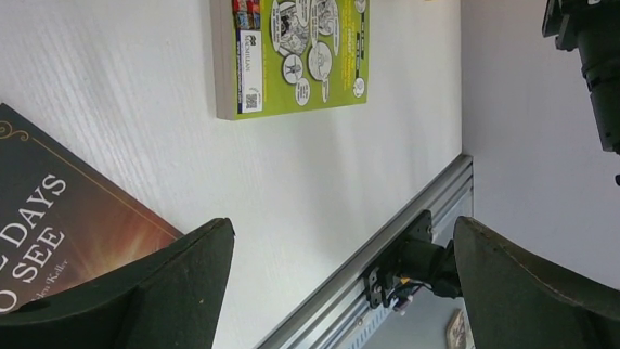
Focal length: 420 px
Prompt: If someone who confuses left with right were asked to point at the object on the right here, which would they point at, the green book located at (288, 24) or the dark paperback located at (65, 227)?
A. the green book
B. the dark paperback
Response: B.

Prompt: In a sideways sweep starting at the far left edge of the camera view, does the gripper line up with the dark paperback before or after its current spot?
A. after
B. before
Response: B.

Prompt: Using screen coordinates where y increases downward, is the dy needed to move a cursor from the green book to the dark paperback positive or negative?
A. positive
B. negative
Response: A.

